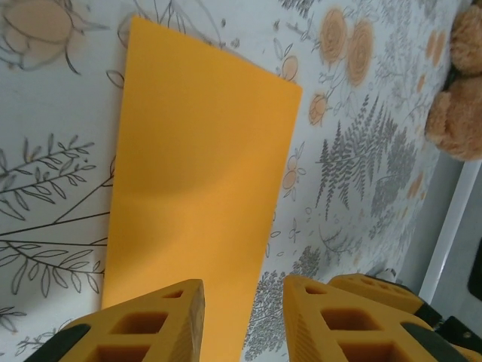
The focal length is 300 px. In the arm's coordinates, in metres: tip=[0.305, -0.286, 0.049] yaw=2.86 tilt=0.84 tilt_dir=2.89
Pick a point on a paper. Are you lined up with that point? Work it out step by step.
Paper: at (199, 173)
Going straight down, the gripper lands at: (172, 244)
Gap right in the picture ≈ 0.017 m
Gap up in the picture ≈ 0.025 m
Picture right, in the arm's axes = (cos(yaw), sin(yaw)) = (cos(2.86), sin(2.86)) = (-0.961, 0.278)
Picture up, in the arm's axes = (-sin(yaw), cos(yaw)) = (-0.278, -0.961)
Move = gap right * picture right + gap up * picture up = 0.017 * (-0.961, 0.278) + 0.025 * (-0.278, -0.961) = (-0.023, -0.019) m
Target = tip + move = (0.305, -0.286) + (-0.023, -0.019) = (0.282, -0.305) m
Length of the move = sqrt((-0.023)^2 + (-0.019)^2) = 0.030 m
Lined up (within 0.02 m)? 0.030 >= 0.02, so no
